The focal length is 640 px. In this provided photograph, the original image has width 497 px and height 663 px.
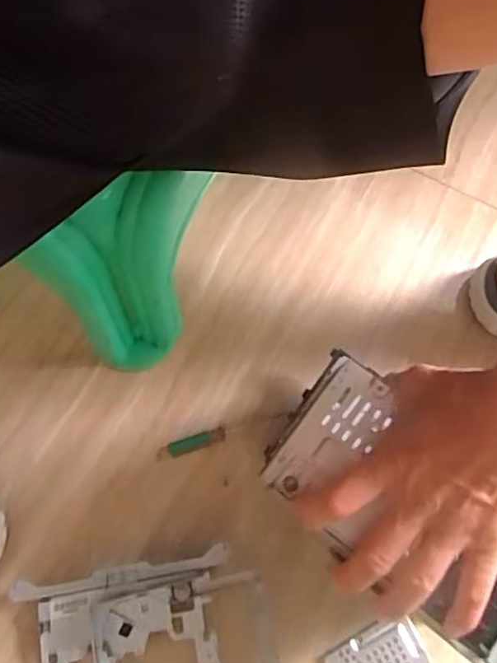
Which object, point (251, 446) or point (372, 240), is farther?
point (372, 240)

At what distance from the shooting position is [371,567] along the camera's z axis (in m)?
0.376

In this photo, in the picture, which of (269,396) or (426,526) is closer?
(426,526)

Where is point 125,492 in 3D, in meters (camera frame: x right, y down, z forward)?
(-0.108, 0.139, 0.588)

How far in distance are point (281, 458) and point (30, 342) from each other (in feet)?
1.071

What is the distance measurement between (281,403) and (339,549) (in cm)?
21.1

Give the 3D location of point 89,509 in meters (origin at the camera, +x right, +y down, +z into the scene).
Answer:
(-0.138, 0.152, 0.584)

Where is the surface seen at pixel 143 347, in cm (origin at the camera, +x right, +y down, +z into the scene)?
(-9.9, 1.3, 61.6)

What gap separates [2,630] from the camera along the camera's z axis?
1.821 feet

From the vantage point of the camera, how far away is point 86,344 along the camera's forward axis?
628mm

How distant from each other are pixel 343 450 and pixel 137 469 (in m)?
0.246

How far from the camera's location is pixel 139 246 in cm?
47.2

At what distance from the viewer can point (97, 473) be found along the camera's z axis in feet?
1.946

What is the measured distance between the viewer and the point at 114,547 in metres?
0.572

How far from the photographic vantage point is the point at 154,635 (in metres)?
0.543

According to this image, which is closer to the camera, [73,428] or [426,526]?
[426,526]

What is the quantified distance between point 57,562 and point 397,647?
0.289 m

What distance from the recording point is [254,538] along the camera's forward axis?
1.891 ft

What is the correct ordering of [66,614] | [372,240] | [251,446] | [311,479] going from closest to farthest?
[311,479]
[66,614]
[251,446]
[372,240]

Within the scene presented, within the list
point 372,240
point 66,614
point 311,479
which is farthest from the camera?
point 372,240

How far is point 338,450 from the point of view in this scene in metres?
0.413

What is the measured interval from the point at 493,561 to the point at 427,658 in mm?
234

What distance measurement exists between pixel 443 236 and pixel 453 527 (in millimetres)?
386
